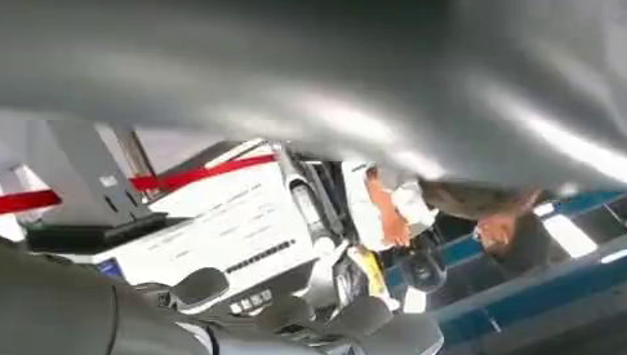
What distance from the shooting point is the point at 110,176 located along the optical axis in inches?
54.01

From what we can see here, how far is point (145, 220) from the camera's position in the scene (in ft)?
4.554

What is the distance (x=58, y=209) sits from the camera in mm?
1345

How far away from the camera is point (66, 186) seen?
4.327 feet
